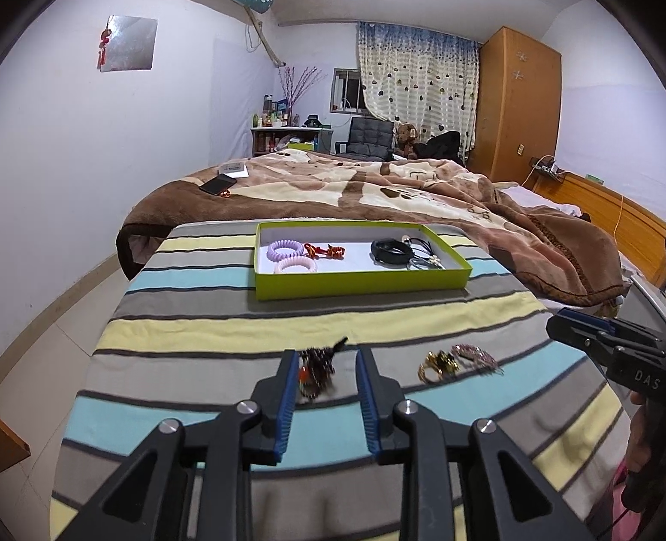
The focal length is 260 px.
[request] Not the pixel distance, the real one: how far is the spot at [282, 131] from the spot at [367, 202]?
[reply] 210.2 cm.
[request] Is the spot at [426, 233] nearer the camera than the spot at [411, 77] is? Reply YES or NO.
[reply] YES.
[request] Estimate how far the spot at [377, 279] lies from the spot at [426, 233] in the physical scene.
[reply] 19.7 cm.
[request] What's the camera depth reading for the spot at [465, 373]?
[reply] 21.1 cm.
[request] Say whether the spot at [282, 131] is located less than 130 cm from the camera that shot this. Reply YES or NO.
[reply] NO.
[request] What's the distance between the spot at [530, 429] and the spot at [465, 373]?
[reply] 8.9 cm.
